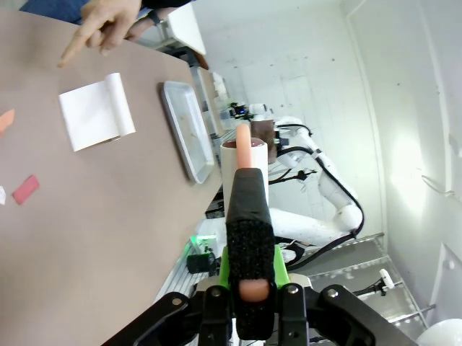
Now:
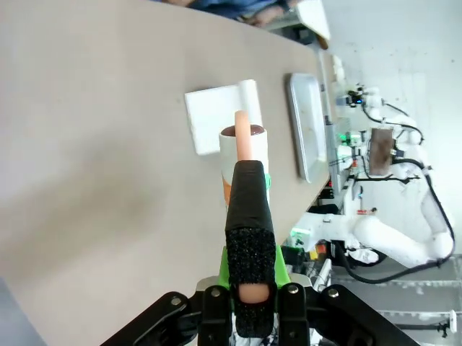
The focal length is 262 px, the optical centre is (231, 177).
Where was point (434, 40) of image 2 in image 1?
[313, 43]
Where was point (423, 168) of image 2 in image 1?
[312, 153]
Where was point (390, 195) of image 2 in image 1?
[293, 197]
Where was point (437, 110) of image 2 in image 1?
[323, 108]
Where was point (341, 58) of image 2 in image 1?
[221, 74]
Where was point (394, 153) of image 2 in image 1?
[277, 141]
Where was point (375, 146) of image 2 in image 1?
[257, 138]
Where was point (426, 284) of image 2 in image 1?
[354, 268]
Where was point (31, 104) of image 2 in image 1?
out of view
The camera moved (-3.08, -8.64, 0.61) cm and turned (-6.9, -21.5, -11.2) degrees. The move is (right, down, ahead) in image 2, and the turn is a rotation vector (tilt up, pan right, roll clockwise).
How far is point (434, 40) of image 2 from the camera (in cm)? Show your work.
Same point in image 1: (313, 43)
Lens distortion: too large to triangulate
Estimated depth ≈ 228.6 cm
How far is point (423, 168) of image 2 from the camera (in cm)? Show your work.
Same point in image 1: (312, 153)
Lens distortion: too large to triangulate
Estimated depth ≈ 87.2 cm
